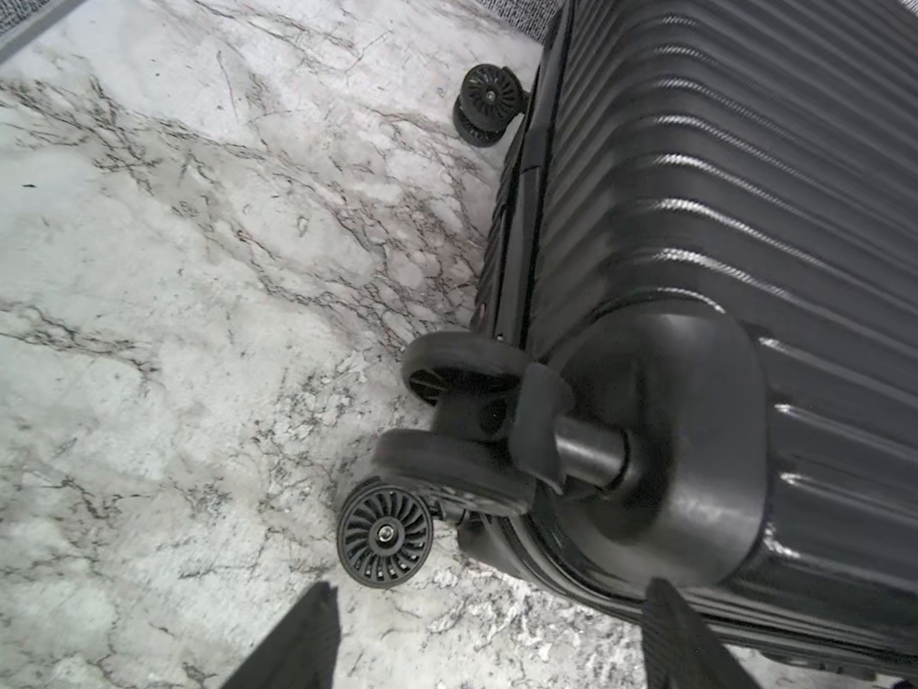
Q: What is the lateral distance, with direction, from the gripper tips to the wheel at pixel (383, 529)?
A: left 5.5 centimeters
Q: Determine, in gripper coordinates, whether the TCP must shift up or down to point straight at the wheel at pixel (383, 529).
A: down
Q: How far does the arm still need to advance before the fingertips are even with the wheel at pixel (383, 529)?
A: 12.5 centimeters
